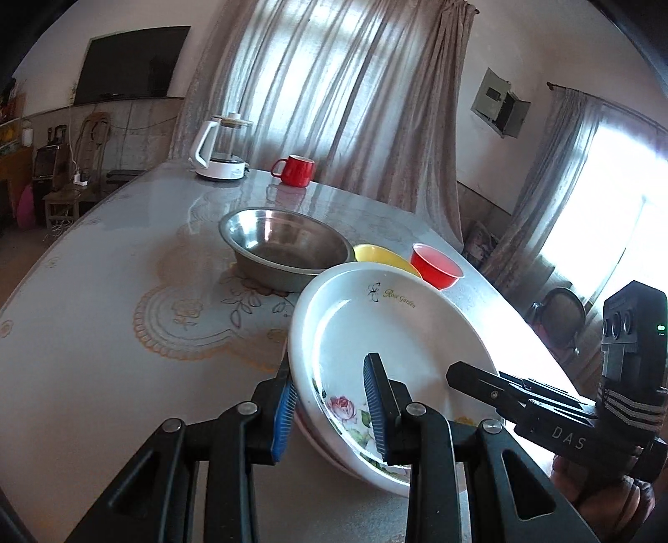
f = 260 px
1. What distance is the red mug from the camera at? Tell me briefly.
Approximately 67.1 cm.
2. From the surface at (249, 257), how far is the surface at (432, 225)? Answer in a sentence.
That's roughly 194.7 cm.
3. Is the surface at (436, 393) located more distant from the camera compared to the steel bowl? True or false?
False
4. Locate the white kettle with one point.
(219, 146)
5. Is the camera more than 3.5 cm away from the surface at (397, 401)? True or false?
True
